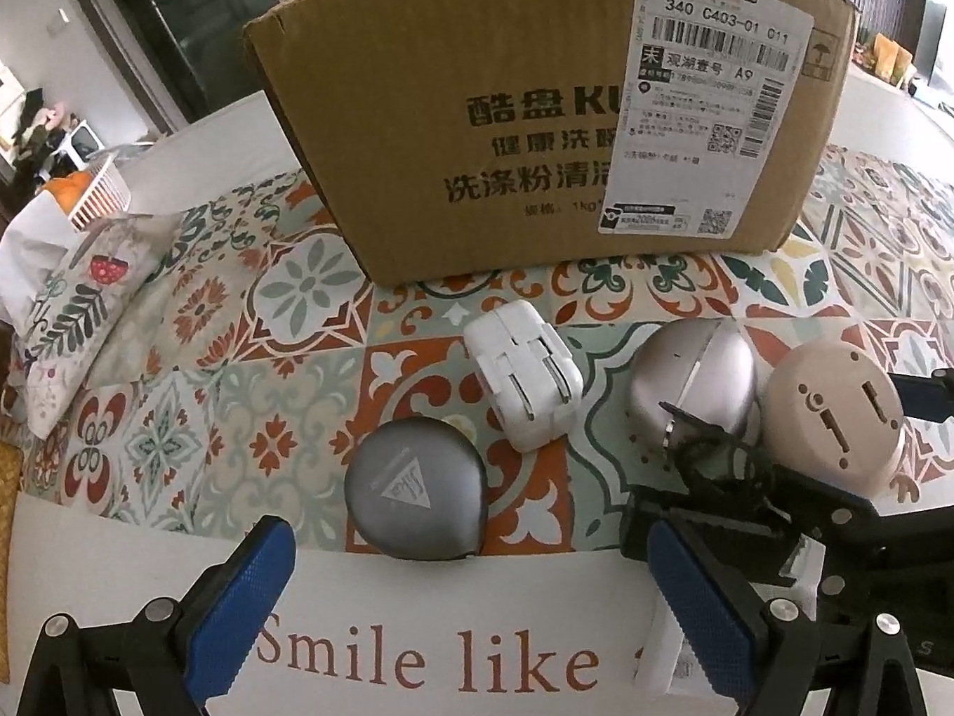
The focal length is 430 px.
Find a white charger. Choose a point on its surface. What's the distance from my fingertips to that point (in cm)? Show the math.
Where the fingertips would meet: at (470, 510), depth ≈ 13.1 cm
White charger: at (528, 374), depth ≈ 14.1 cm
Forward = object depth - fingertip depth = 14.1 - 13.1 = 1.0 cm
Right of the fingertips ≈ 1.9 cm
Down from the fingertips ≈ -4.2 cm
Distance = sqrt(forward^2 + right^2 + down^2) = sqrt(1.0^2 + 1.9^2 + (-4.2)^2) = 4.7 cm
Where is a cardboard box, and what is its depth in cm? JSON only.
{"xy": [442, 89], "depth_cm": 12.1}
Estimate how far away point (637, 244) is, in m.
0.195
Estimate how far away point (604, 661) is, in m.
0.136
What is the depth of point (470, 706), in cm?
13.7
